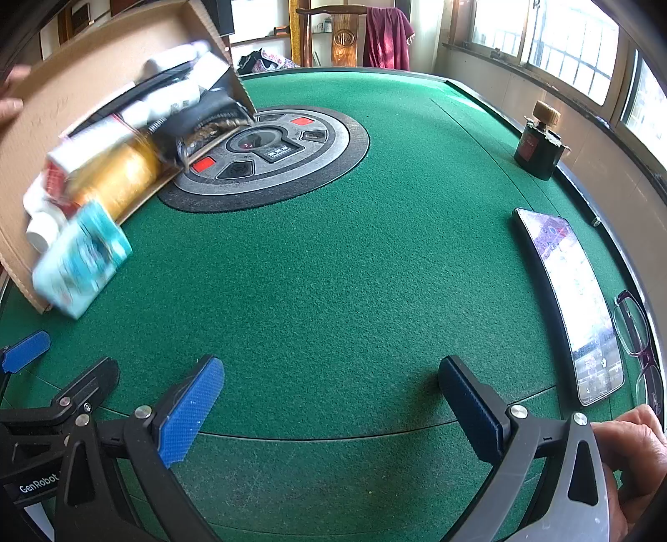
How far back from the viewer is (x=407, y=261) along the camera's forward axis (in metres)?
0.146

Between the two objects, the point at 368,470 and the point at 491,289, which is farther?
the point at 491,289

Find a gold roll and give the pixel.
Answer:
(119, 175)

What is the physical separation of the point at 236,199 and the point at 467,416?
0.629 feet

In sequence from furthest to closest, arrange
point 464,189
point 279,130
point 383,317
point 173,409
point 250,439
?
point 279,130 > point 464,189 > point 383,317 > point 250,439 > point 173,409

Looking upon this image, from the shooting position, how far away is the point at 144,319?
12.4 cm

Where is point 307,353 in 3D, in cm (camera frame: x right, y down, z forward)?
(-1.1, 3.3, 11.8)

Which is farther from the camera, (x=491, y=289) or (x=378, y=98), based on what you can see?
(x=378, y=98)

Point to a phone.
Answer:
(571, 300)

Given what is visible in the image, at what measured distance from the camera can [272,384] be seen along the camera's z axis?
0.110m

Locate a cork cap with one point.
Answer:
(547, 113)

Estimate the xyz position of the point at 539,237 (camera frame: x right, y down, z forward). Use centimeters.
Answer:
(15.9, -3.5, 14.8)

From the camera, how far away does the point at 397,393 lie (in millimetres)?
108

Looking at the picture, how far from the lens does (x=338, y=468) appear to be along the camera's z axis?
0.288 ft

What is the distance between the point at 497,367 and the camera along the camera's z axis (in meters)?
0.111

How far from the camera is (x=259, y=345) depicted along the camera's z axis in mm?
119

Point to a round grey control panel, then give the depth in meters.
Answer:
(271, 154), 0.209 meters

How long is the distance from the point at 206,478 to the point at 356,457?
0.228 ft

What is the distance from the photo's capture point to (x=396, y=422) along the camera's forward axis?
10.0cm

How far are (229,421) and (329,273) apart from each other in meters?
0.093

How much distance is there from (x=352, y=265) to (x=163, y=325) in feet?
0.373

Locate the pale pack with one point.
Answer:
[81,264]
